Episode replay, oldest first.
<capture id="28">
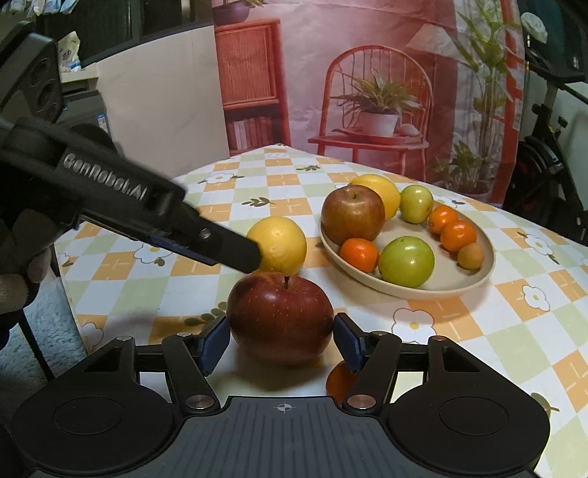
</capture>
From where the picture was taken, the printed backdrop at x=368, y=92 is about 77 cm away.
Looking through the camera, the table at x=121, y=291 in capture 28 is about 25 cm away.
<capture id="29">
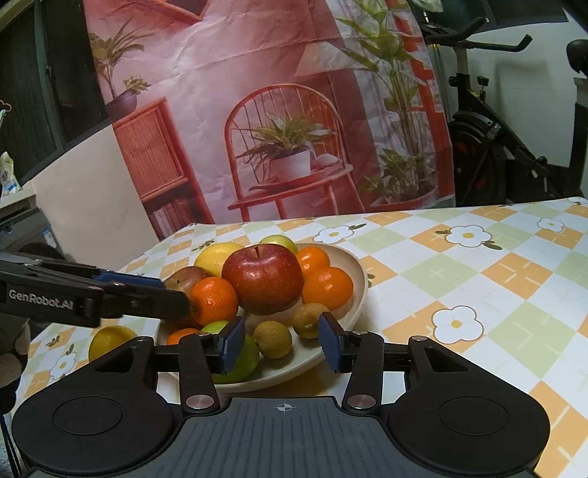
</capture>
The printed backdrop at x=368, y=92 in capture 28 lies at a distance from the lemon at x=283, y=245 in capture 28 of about 82 cm.
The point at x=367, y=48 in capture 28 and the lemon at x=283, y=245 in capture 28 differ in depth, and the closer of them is the lemon at x=283, y=245 in capture 28.
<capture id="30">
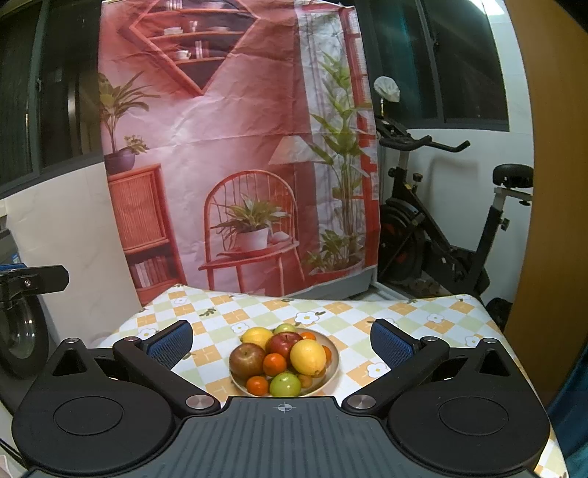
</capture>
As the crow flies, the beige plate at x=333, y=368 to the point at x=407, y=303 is 30 cm.
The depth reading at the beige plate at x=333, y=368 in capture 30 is 44 cm.
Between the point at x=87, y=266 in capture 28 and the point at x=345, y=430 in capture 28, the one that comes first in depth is the point at x=345, y=430 in capture 28.
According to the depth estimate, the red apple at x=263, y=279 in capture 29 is 21 cm from the camera.
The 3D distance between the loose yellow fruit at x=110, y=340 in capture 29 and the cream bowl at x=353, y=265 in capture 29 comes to 23 cm.
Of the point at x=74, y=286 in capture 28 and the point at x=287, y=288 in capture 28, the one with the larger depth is the point at x=74, y=286 in capture 28.
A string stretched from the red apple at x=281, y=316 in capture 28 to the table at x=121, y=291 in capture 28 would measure 21 cm.
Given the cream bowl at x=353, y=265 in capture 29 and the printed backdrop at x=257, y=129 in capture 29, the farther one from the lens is the printed backdrop.
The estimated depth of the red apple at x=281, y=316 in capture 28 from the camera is 13 cm.
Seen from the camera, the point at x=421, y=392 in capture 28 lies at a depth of 5 cm.
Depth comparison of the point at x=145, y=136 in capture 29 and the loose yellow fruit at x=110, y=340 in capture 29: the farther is the point at x=145, y=136 in capture 29.
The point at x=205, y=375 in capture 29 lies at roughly 7 cm from the camera.
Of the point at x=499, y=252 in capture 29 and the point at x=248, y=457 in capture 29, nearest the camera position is the point at x=248, y=457 in capture 29.
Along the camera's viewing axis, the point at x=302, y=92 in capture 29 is 80 cm out.
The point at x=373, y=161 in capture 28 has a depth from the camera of 92 cm.
